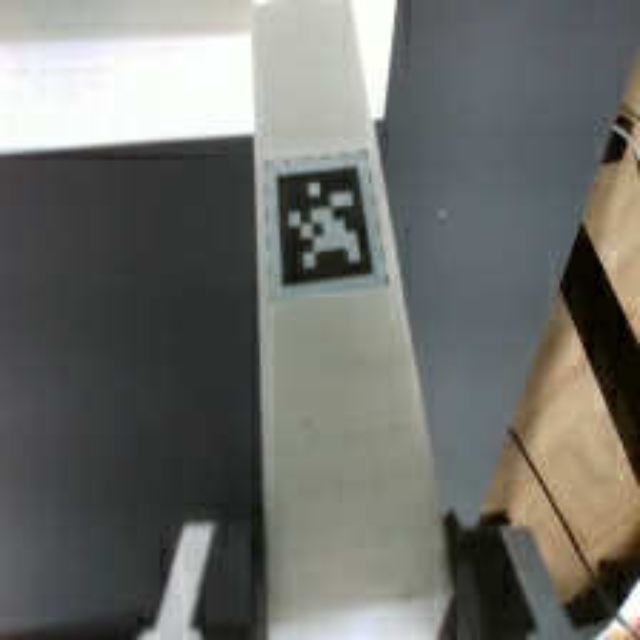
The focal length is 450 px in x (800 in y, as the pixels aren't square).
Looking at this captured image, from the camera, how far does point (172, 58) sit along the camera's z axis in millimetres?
189

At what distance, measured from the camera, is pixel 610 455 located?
2.054m

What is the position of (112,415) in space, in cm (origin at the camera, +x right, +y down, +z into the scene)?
(-14.6, 3.9, 31.3)

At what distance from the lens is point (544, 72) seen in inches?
9.96

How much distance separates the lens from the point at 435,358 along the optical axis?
1.126 ft

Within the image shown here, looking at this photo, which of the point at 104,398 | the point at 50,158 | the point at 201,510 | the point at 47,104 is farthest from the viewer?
the point at 201,510

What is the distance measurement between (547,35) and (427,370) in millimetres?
155

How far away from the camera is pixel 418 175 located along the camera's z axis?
0.881 feet

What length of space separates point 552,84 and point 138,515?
1.125 ft

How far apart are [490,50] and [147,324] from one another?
0.219 metres

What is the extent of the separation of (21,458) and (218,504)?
0.465ft

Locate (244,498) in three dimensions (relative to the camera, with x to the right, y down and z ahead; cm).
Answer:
(-6.8, 8.7, 38.1)

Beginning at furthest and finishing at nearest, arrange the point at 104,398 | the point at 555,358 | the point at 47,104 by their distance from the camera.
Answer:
the point at 555,358 > the point at 104,398 > the point at 47,104

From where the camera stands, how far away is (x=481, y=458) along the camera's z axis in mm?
415

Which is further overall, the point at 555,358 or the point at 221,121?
the point at 555,358

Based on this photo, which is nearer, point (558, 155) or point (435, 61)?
point (435, 61)

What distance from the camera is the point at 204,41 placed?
0.188 m

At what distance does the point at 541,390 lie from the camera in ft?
5.702

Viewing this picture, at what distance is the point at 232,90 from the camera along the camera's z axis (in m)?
0.198

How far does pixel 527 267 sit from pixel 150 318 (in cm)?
25.4

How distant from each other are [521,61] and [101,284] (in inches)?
9.75

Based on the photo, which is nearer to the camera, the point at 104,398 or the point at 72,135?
the point at 72,135

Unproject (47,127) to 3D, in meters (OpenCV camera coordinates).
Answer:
(-0.118, -0.045, 0.193)
